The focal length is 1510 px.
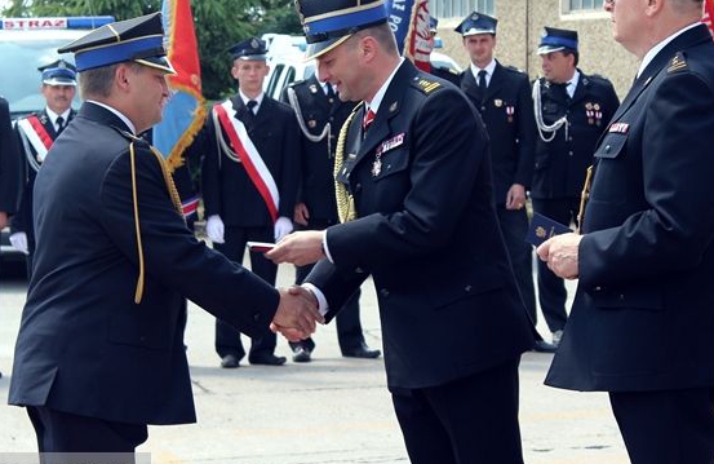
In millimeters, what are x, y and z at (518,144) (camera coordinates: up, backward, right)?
(628, -10747, 1155)

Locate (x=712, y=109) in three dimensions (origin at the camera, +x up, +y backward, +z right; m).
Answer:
(0.33, -4.03, 0.96)

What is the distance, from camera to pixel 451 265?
4634mm

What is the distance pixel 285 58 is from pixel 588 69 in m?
8.08

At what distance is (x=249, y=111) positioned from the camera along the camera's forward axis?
10294 millimetres

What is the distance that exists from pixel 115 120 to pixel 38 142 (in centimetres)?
566

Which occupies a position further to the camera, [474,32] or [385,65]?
[474,32]

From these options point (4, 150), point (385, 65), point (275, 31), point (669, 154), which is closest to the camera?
point (669, 154)

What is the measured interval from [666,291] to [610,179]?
1.15 ft

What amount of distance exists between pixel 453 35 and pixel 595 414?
2140cm

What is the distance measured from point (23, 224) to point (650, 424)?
21.8 ft

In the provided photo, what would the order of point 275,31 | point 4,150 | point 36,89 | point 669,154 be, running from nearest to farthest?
point 669,154 → point 4,150 → point 36,89 → point 275,31

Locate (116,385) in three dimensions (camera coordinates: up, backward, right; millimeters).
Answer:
(-443, -4374, -693)

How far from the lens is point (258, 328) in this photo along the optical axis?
4722 mm

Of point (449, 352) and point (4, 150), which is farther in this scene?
point (4, 150)

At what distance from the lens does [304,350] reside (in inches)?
405

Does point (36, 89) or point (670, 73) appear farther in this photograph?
point (36, 89)

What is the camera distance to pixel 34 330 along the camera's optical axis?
176 inches

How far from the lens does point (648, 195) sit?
13.2 ft

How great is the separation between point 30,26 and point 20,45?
1.60ft

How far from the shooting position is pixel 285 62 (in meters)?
17.8

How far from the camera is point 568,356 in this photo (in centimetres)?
430

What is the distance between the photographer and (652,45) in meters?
4.24
